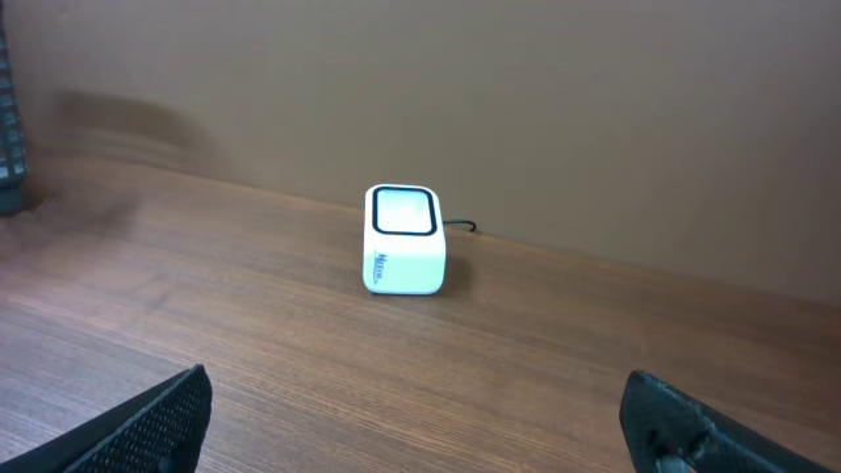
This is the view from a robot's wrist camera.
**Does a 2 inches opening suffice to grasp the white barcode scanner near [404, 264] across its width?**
Nope.

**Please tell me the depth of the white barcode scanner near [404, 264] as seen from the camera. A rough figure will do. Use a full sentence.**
The distance between the lens and the white barcode scanner near [404, 264] is 0.46 metres.

